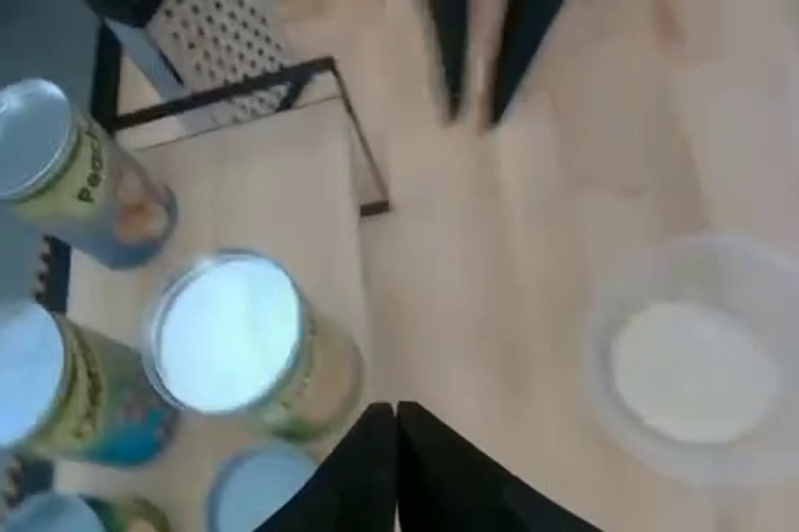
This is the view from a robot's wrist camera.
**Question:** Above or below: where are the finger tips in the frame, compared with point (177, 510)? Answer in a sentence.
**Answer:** In the frame, the finger tips are above point (177, 510).

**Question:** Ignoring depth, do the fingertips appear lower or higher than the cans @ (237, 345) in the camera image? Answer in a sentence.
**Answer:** The fingertips are lower in the camera image.

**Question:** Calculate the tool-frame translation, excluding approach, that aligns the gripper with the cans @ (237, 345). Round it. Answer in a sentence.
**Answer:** In the gripper frame, pointing the fingers straight at the cans @ (237, 345) calls for a shift of 2 in to the left and 1 in down.

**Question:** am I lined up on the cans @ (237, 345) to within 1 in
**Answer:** No.

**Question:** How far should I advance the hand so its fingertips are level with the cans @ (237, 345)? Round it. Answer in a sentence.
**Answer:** The axial distance from the jaws to the cans @ (237, 345) is 4 in.

